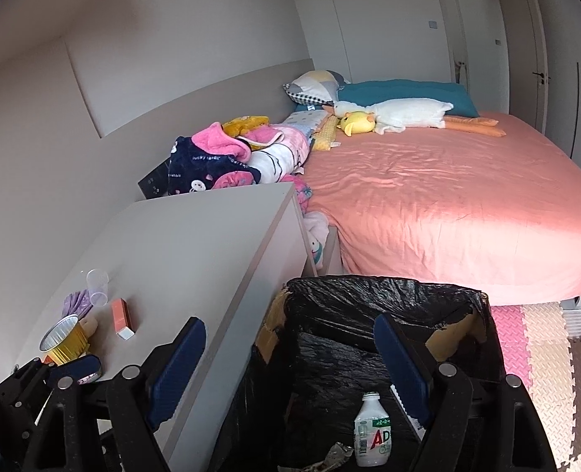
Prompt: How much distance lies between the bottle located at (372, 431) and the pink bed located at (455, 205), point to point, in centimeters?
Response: about 74 cm

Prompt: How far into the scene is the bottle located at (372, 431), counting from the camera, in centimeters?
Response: about 31 cm

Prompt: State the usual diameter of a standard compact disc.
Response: 12 centimetres

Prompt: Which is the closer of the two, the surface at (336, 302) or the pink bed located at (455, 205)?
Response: the surface at (336, 302)

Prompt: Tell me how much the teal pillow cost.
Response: Can't tell from the photo.

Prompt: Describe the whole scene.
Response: This is a bedroom with a pink-covered bed, several pillows and a heap of colourful fabric beside it. In front is a grey surface with a few small items at its left end, next to an open box lined with black plastic that holds a white bottle. Black gripper parts with dark blue pads reach in from the bottom of the view.

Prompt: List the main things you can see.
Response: There is a bed with pillows, a pile of colourful fabric, a grey tabletop with small items, a box lined with black plastic, a white bottle and parts of a gripper.

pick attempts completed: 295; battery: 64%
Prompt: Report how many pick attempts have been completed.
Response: 295 pick attempts

